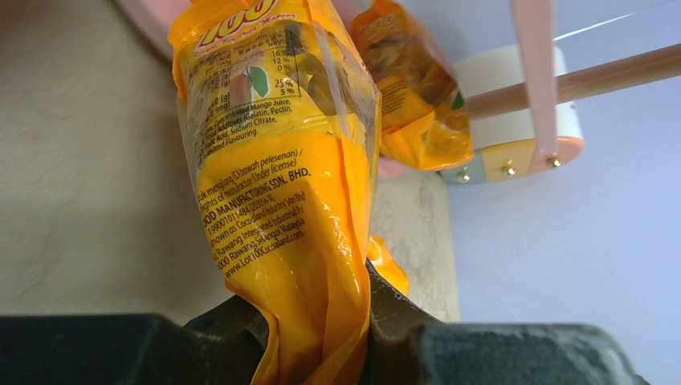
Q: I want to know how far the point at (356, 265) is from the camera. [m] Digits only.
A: 0.08
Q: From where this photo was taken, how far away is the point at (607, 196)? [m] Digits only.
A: 0.62
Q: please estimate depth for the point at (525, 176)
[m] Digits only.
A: 0.68
